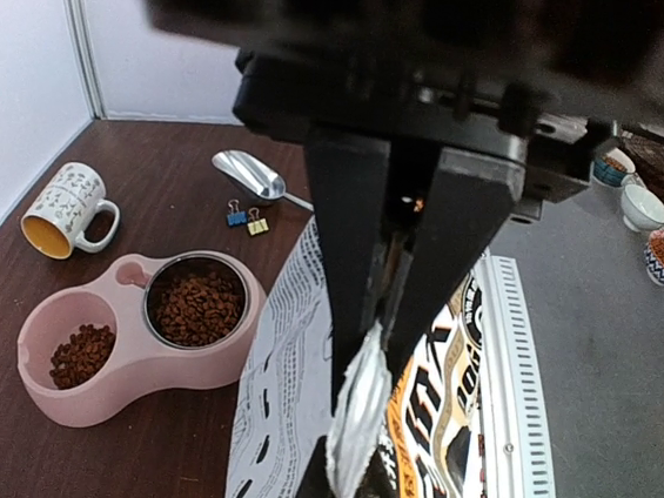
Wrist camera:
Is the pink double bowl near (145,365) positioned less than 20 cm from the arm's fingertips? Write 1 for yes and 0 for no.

0

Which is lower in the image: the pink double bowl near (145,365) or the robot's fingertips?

the robot's fingertips

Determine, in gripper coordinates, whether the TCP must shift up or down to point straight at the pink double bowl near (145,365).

down

